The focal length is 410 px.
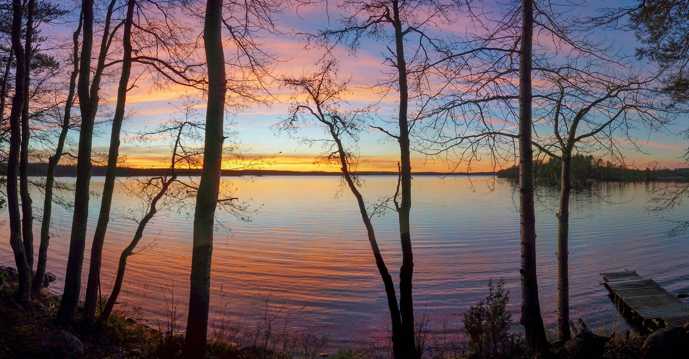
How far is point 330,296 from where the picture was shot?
57.3ft

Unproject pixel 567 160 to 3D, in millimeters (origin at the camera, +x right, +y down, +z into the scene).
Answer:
(6047, -518, 10909)

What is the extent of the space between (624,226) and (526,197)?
1451 inches

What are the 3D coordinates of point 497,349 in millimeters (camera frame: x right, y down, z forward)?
(2921, 3215, 7742)

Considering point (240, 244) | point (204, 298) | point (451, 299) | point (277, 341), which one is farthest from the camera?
point (240, 244)

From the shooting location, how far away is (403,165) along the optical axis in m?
9.84

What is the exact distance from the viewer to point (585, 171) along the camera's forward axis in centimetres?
1093

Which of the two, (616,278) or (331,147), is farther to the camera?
(616,278)

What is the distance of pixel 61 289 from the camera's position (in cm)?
1705

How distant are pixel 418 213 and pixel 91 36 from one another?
40.6 meters

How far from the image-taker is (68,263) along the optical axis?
8.42 metres

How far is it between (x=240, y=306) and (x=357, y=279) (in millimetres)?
6222

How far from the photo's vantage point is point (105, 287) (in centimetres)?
1725

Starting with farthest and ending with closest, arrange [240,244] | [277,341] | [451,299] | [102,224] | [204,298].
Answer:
[240,244] > [451,299] > [277,341] > [102,224] > [204,298]

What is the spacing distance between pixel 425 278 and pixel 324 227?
1806 cm

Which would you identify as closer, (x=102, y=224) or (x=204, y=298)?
(x=204, y=298)

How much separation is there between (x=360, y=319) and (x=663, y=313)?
1088cm

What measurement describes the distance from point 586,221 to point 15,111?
1770 inches

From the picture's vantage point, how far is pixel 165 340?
28.1 feet

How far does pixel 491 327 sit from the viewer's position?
734 centimetres

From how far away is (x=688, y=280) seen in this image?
66.1 ft

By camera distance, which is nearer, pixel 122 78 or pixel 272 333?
pixel 122 78

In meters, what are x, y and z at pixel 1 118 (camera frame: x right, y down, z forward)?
(-10.88, -1.92, 13.03)
